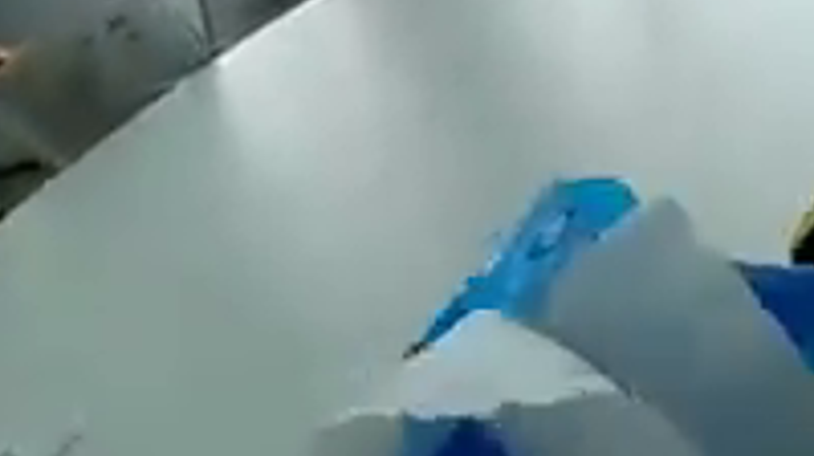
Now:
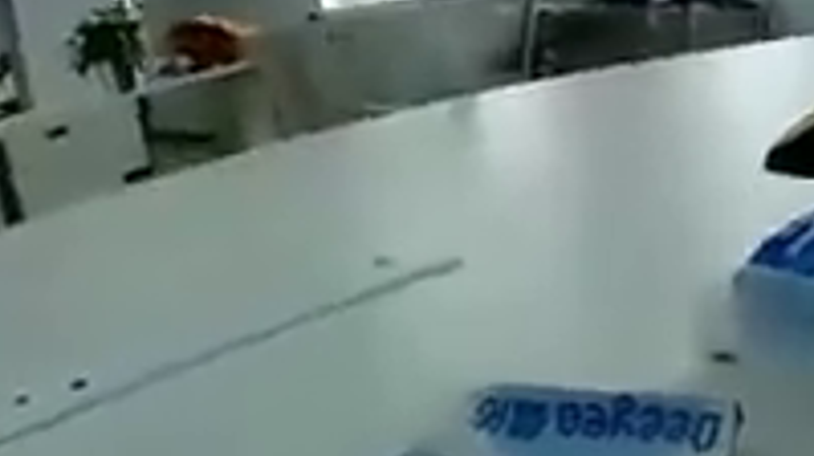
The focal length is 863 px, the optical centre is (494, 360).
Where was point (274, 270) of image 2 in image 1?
out of view
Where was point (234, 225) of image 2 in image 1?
out of view
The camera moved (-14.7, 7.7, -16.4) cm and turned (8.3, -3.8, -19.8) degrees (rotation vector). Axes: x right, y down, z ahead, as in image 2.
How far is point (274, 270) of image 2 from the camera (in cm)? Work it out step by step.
Same point in image 1: out of view, so can't triangulate
Depth ≈ 56.1 cm
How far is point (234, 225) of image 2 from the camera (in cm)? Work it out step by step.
Same point in image 1: out of view, so can't triangulate
Depth ≈ 69.4 cm
